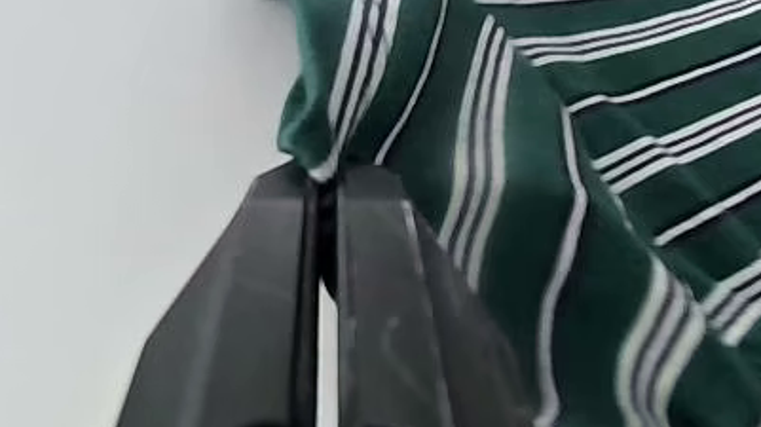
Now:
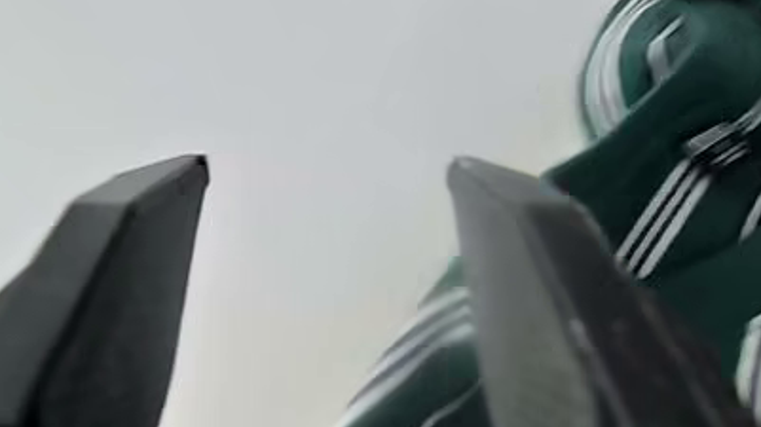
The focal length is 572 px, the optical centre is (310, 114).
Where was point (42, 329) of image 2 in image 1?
on the gripper
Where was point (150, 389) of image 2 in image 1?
on the gripper
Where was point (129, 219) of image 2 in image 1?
on the gripper
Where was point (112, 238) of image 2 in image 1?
on the gripper
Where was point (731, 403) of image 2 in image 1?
on the gripper
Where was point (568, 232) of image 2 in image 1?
on the gripper
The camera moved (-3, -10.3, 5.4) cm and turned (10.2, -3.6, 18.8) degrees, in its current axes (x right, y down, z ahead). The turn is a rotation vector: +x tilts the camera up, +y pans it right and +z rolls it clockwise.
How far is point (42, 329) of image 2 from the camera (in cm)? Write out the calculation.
Match in image 1: it moves with the camera, so can't triangulate
Depth ≈ 5.9 cm
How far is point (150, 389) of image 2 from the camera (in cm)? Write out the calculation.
Match in image 1: it moves with the camera, so can't triangulate
Depth ≈ 7.6 cm
